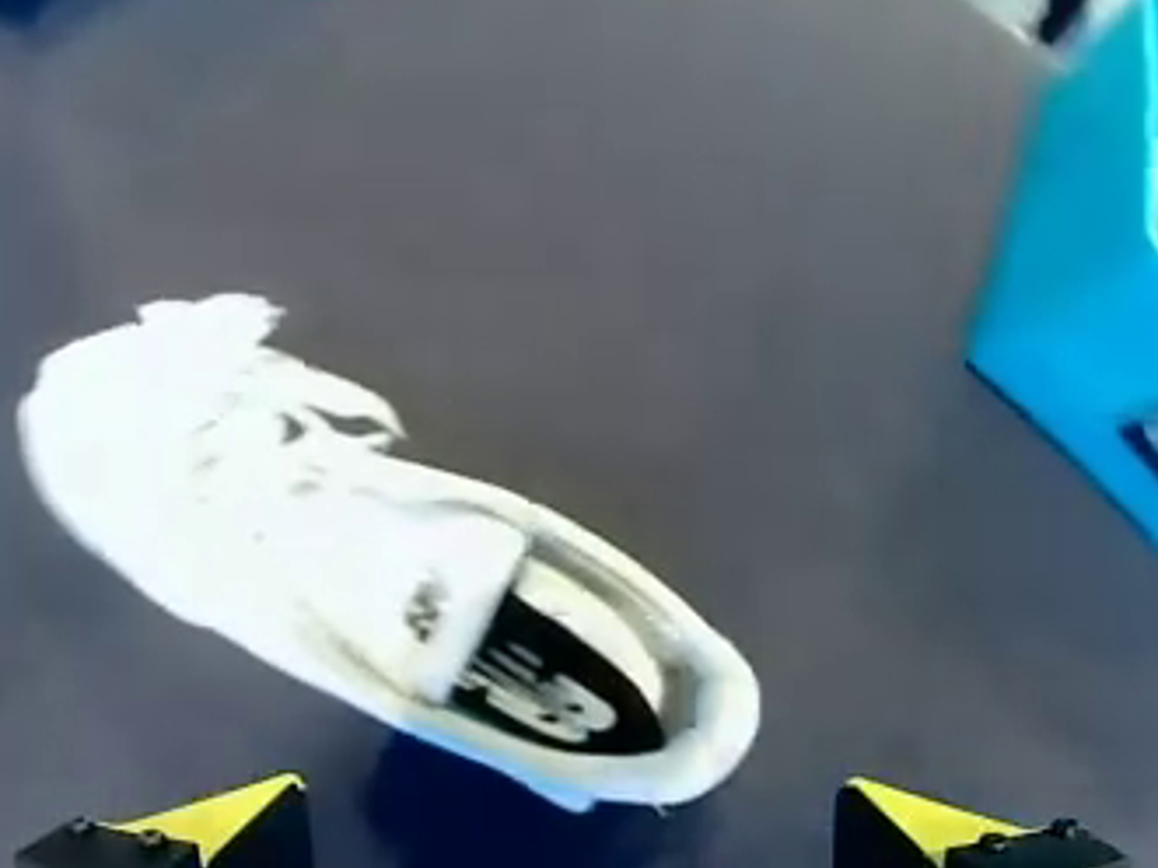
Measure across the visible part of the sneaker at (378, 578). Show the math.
True span: about 7.5 cm
Endpoints: (306, 681), (454, 472)
Span in pixels = sqrt((454 - 306)^2 + (681 - 472)^2) = 256 px
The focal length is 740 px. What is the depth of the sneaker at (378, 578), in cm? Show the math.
Distance from the camera = focal length * true span / span in pixels = 740 * 7.5 / 256 = 21.7 cm
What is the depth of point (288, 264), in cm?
30.2
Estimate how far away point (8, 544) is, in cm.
26.4
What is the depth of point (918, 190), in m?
0.359
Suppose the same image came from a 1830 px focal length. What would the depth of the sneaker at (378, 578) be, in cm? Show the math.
Distance from the camera = focal length * true span / span in pixels = 1830 * 7.5 / 256 = 53.6 cm
